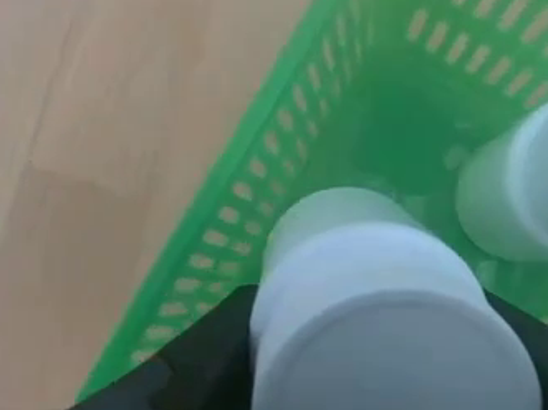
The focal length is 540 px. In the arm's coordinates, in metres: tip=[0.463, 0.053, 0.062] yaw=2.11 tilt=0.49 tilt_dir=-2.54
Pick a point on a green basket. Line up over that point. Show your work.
Green basket: pixel (459, 28)
Where the gripper would land: (350, 326)
Error right in the picture ≈ 0.034 m
Error up in the picture ≈ 0.084 m
Picture right, in the arm's axes = (cos(yaw), sin(yaw)) = (cos(2.11), sin(2.11)) = (-0.513, 0.858)
Picture up, in the arm's axes = (-sin(yaw), cos(yaw)) = (-0.858, -0.513)
Move = error right × picture right + error up × picture up = 0.034 × (-0.513, 0.858) + 0.084 × (-0.858, -0.513) = (-0.090, -0.014) m
Goal = tip + move = (0.463, 0.053) + (-0.090, -0.014) = (0.373, 0.039) m
Length of the move = √((-0.090)² + (-0.014)²) = 0.091 m
Already lined up (within 0.02 m)? 0.091 ≥ 0.02, so no
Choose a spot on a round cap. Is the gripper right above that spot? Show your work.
Round cap: pixel (396, 407)
Where the gripper would land: (350, 326)
Error right in the picture ≈ 0.003 m
Error up in the picture ≈ -0.009 m
Picture right, in the arm's axes = (cos(yaw), sin(yaw)) = (cos(2.11), sin(2.11)) = (-0.513, 0.858)
Picture up, in the arm's axes = (-sin(yaw), cos(yaw)) = (-0.858, -0.513)
Move = error right × picture right + error up × picture up = 0.003 × (-0.513, 0.858) + (-0.009) × (-0.858, -0.513) = (0.006, 0.007) m
Goal = tip + move = (0.463, 0.053) + (0.006, 0.007) = (0.469, 0.060) m
Length of the move = √(0.006² + 0.007²) = 0.009 m
Lined up (within 0.02 m)? 0.009 < 0.02, so yes
